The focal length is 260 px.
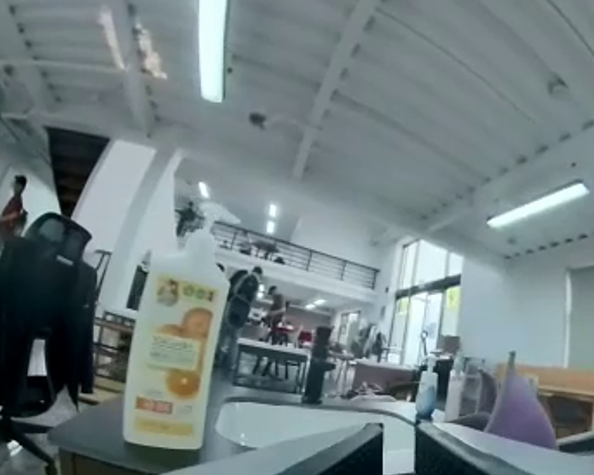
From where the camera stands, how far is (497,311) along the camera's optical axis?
11.410ft

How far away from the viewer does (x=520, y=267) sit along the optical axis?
10.966ft

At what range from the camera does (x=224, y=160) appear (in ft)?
10.952

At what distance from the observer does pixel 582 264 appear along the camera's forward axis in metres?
2.247

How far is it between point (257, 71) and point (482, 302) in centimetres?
480.9

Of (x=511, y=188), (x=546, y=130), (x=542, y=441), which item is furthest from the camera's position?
(x=511, y=188)

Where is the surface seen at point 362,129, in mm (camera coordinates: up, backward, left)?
(1091, -2550, -589)

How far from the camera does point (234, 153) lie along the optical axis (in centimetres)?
336.9

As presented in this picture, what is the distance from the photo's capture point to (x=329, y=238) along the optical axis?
473.6cm

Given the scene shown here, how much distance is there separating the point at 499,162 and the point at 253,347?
3.226 m

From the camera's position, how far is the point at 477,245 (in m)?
3.614

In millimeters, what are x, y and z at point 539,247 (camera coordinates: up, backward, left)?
(33, -3026, -3779)

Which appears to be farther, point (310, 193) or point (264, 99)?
point (310, 193)

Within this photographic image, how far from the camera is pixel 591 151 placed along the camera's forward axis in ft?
4.573

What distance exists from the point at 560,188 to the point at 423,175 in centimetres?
148.9

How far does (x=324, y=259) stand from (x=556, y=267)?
3.914 m

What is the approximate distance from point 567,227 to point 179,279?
13.844ft

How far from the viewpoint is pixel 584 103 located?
1.160 m

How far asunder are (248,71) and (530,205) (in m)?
2.959

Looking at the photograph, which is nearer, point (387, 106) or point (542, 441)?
point (542, 441)

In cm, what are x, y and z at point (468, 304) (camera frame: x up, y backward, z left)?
(-122.2, -418.6, -324.7)

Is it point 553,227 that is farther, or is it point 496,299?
point 496,299

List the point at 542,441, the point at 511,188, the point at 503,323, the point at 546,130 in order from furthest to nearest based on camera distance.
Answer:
the point at 503,323
the point at 511,188
the point at 546,130
the point at 542,441
